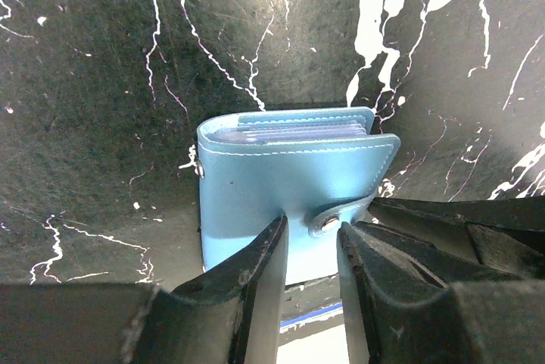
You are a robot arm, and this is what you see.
The distance from the fingertips to the blue card holder near (x=308, y=177) is one inch.
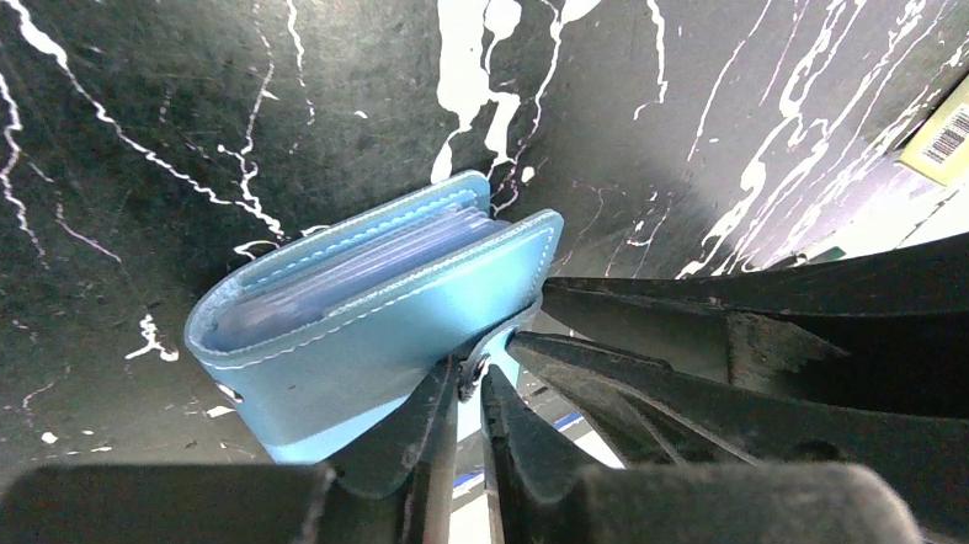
The distance from the fingertips to the blue card holder near (x=318, y=374) is two inches.
